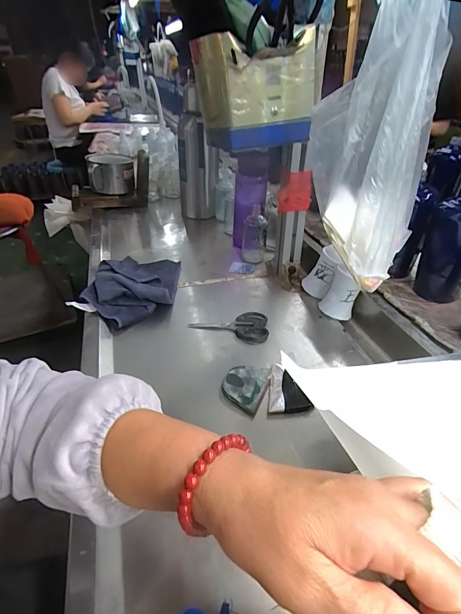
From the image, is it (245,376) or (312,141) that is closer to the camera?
(312,141)

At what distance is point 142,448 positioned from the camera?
8.22 inches

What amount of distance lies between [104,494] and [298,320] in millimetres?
443

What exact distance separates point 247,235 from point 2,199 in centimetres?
129.3

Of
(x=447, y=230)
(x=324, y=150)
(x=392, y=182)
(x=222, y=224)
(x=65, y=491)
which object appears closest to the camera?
(x=65, y=491)

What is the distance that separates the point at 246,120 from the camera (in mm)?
488

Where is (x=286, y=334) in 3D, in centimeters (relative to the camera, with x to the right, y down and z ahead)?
(9.3, 4.6, 57.0)

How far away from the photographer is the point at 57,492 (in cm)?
22.6

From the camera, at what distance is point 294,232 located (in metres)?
0.672

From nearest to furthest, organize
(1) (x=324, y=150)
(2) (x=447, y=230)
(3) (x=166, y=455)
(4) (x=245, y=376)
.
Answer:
(3) (x=166, y=455)
(1) (x=324, y=150)
(4) (x=245, y=376)
(2) (x=447, y=230)

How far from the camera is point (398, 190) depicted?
343 mm

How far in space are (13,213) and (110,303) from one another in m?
1.110

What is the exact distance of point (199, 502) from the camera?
180 millimetres

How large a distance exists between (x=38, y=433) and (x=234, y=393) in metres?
0.253

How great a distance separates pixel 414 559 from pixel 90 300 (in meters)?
0.574

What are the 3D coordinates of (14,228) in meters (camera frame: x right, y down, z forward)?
(-0.864, -0.315, 1.378)

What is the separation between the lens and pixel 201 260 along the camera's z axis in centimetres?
77.6

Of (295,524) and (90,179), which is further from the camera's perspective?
(90,179)

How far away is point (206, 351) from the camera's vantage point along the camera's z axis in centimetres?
53.9

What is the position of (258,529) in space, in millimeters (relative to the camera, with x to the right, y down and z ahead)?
(13, 99, 153)

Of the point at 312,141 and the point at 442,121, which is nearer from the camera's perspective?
the point at 312,141

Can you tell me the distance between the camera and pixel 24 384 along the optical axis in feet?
0.862

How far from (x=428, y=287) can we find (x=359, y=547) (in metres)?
0.577
